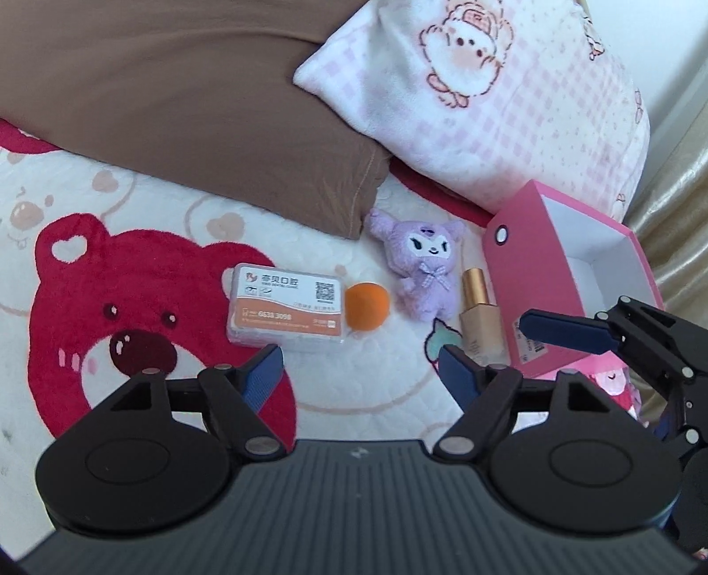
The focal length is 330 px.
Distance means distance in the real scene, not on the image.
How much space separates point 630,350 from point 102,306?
34.6 cm

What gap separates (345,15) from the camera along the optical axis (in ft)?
0.816

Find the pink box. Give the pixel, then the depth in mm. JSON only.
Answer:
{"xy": [527, 283], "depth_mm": 315}

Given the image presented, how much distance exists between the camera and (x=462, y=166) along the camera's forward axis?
326 mm

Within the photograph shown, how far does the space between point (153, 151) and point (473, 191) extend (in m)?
0.353

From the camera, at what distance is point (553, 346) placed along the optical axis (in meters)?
0.267

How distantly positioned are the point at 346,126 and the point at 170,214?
179 mm

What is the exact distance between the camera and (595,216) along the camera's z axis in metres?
0.375

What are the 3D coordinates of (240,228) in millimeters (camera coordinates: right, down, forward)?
(-104, -40, 282)

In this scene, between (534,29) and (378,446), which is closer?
(378,446)

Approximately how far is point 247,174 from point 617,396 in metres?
0.569

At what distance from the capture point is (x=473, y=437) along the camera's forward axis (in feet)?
0.204

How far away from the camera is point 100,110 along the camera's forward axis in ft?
0.712

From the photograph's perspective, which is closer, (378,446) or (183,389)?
(378,446)

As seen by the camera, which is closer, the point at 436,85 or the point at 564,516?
the point at 564,516

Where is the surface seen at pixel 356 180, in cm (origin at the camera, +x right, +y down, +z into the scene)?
(0.0, -8.8, 30.8)

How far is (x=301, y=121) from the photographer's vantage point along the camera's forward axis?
0.879 feet

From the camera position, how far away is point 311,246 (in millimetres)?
304

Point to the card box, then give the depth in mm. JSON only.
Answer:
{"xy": [286, 305], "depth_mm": 237}
